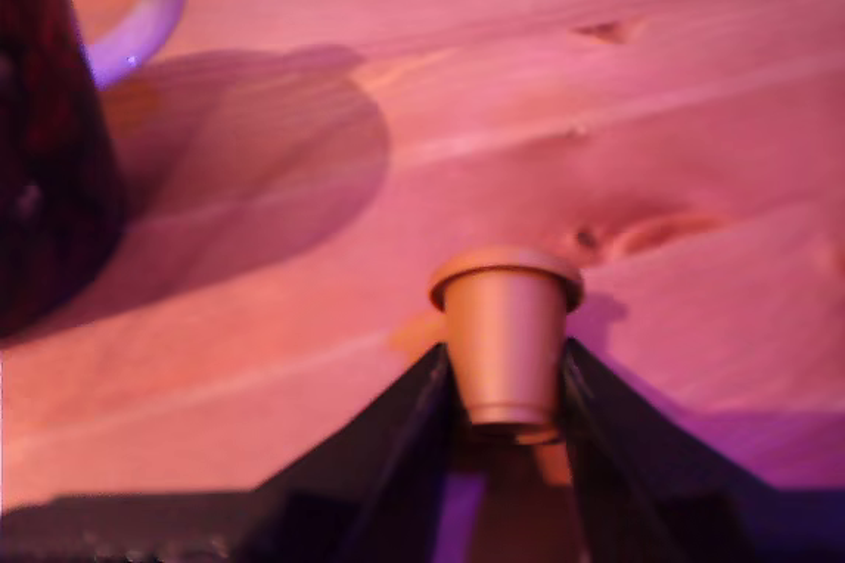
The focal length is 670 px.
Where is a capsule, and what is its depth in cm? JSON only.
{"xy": [503, 333], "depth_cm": 11.8}
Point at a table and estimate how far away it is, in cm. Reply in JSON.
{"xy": [707, 77], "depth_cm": 21.2}
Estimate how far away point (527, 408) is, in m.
0.113
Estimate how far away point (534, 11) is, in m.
0.227
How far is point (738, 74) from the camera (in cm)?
21.4
